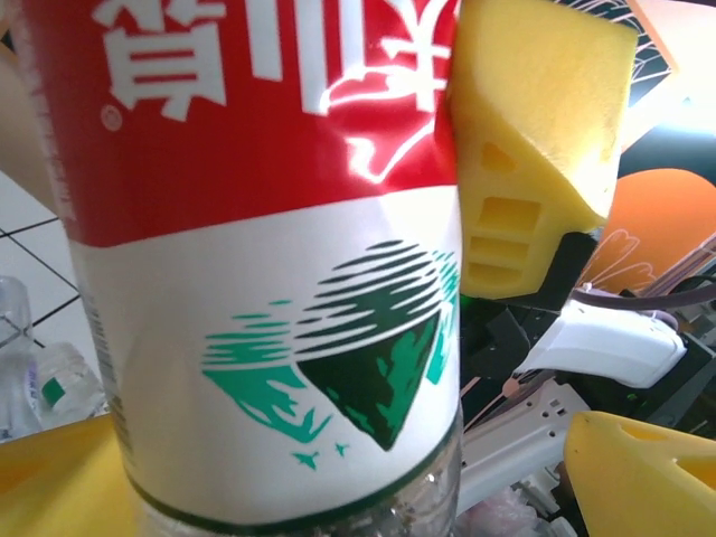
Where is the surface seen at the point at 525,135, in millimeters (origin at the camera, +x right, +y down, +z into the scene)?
(23, -19, 60)

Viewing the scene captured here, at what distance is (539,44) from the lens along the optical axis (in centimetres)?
6.0

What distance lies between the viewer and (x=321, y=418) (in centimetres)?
5.3

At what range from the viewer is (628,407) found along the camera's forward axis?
1.249 feet

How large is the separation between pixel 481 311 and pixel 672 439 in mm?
160

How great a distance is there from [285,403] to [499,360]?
0.729 ft

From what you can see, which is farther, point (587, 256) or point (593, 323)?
point (593, 323)

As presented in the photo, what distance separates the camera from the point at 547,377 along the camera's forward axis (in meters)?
0.42

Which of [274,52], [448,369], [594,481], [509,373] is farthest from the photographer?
[509,373]

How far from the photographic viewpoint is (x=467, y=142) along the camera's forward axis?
0.06 meters

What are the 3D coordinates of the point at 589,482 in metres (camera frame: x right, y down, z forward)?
(0.046, 0.041, 0.085)

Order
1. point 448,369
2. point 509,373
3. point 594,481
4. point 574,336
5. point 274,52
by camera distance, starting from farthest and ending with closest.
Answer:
point 574,336, point 509,373, point 594,481, point 448,369, point 274,52

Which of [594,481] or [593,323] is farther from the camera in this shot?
[593,323]

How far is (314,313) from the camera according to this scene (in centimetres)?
4.8

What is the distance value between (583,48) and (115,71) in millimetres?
62

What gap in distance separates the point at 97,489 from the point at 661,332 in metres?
0.40

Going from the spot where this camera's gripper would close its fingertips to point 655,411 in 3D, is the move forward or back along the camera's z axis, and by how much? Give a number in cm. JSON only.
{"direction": "forward", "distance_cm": 26.8}

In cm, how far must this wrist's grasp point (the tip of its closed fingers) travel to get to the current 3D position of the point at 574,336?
25.2

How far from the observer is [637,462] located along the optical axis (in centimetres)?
7.1

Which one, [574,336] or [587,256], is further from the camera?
[574,336]

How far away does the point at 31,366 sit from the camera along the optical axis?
1.183 ft

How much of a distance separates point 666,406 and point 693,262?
46.2 centimetres

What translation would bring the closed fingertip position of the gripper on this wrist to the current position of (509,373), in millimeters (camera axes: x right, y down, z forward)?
(89, 26, 167)

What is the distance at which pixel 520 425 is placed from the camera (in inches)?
16.05

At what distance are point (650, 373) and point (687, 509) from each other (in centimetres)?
35.5

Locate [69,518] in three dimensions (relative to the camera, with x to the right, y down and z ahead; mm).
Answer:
(-44, 38, 67)

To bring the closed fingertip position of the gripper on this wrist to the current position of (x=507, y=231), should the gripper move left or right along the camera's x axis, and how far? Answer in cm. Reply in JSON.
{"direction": "right", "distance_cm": 2.5}
